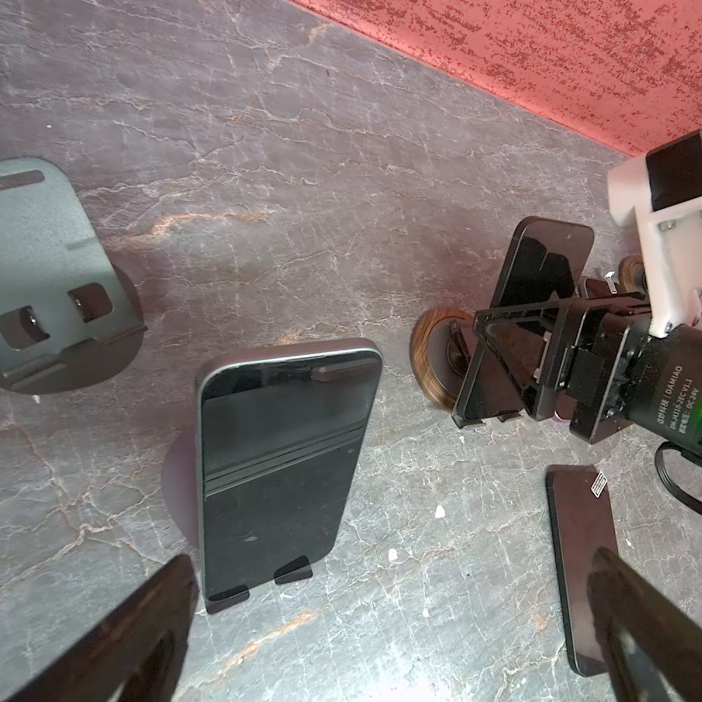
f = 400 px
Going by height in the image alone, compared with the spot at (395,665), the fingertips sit higher.
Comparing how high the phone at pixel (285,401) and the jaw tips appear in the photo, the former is higher.
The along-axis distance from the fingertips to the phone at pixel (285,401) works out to 0.064 meters.
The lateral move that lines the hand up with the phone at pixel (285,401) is 0.038 meters left.
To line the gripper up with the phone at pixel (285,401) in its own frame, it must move 0.005 meters up.
